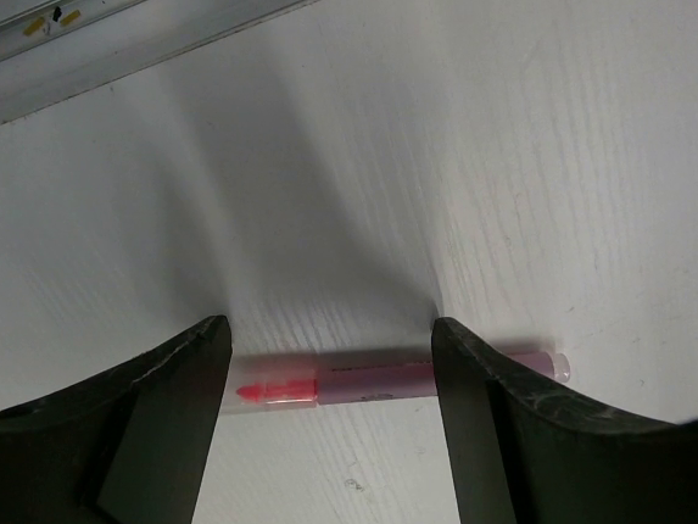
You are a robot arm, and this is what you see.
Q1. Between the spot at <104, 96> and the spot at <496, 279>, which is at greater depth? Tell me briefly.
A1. The more distant is the spot at <496, 279>.

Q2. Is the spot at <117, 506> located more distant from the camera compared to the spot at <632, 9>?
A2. No.

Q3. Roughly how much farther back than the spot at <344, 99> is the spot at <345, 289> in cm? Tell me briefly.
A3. Close to 2.1 centimetres.

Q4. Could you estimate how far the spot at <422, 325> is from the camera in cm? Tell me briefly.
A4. The spot at <422, 325> sits about 14.8 centimetres away.

